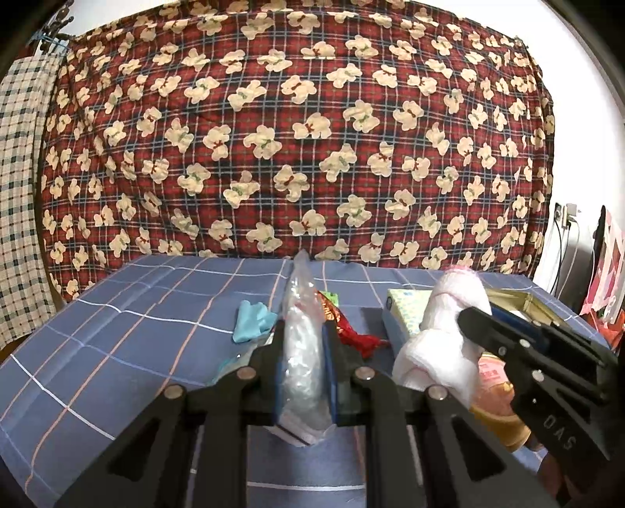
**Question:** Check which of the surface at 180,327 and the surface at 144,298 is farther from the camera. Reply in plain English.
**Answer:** The surface at 144,298, it's more distant.

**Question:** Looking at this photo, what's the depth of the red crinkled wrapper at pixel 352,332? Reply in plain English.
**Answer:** Roughly 25.7 cm.

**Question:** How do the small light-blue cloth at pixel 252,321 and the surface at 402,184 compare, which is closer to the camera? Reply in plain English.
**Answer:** Closer: the small light-blue cloth at pixel 252,321

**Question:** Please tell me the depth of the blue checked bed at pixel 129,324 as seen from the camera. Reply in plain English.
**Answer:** 25.2 cm from the camera.

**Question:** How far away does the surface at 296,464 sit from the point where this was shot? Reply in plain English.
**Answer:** About 12.9 cm from the camera.

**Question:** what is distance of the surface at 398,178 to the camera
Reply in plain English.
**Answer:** It's about 46.6 cm away.

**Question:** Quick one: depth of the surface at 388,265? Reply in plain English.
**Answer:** Its depth is about 55.8 cm.

